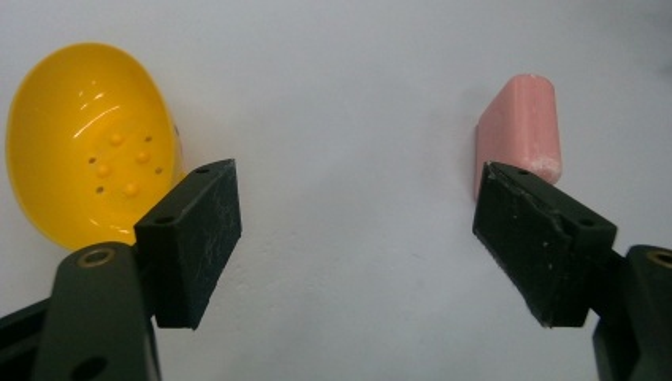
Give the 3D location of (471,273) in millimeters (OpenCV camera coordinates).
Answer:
(83, 51, 210)

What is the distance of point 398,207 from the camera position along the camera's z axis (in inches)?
8.85

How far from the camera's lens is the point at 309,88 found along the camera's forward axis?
26.1 centimetres

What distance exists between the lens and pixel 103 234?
0.561 feet

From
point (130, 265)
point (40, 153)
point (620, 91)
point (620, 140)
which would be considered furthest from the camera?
point (620, 91)

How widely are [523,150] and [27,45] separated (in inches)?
13.58

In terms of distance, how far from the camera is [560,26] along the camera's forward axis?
0.317 metres

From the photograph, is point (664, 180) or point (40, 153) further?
point (664, 180)

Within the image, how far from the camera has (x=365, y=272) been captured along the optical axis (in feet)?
0.671

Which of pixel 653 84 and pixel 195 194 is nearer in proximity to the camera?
pixel 195 194

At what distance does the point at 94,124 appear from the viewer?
0.660 feet

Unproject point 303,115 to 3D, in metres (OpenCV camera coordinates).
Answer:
(-0.024, -0.055, 0.250)

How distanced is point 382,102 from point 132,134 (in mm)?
170

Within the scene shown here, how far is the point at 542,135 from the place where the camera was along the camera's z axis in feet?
0.631

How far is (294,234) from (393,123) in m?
0.111

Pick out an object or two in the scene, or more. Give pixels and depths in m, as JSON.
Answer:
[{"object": "pink block", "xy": [522, 126], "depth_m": 0.197}, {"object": "yellow scoop", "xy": [91, 143], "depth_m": 0.199}]

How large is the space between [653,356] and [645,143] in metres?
0.295

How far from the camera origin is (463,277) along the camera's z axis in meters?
0.208
